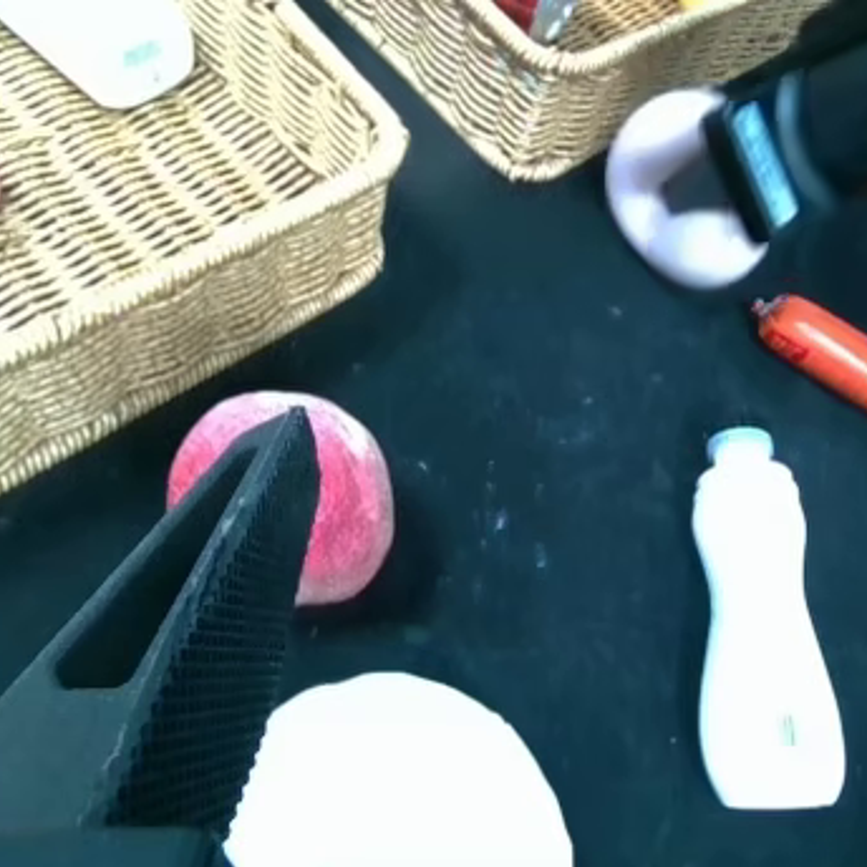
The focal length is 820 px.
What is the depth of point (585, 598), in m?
0.299
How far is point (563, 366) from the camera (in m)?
0.344
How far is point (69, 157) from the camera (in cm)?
31.8
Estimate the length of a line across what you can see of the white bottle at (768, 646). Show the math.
Real span ≈ 13.8 cm
Edges: (761, 431), (774, 808)
Span in the image = √((774 - 761)² + (808 - 431)²) = 377 px
